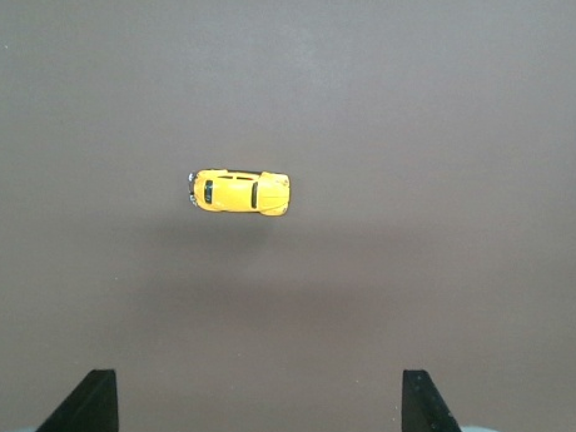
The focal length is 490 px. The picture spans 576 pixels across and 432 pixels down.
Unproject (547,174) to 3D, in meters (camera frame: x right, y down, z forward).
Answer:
(0.302, -0.048, 0.557)

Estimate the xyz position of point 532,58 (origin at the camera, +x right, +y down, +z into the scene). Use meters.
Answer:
(0.275, -0.177, 0.533)

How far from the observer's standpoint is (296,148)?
552 mm

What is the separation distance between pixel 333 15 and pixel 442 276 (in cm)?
32.6

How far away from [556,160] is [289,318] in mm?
363

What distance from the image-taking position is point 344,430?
2.019ft

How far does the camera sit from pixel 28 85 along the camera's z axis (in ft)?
1.767

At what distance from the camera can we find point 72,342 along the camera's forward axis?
59.4 cm

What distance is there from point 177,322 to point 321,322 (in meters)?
0.173

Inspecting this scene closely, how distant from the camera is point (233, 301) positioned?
1.920 ft

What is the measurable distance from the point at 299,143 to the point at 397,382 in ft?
1.039

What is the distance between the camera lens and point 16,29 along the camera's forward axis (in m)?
0.527

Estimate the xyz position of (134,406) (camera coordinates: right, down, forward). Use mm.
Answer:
(-190, 235, 609)

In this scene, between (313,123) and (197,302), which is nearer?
(313,123)

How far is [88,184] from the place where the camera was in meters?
0.559

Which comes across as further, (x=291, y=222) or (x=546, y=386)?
(x=546, y=386)

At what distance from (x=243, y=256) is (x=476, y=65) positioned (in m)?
0.343

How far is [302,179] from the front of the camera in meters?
0.559

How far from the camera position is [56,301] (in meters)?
0.585

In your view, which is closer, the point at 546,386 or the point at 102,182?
the point at 102,182

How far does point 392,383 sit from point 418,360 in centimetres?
4.4
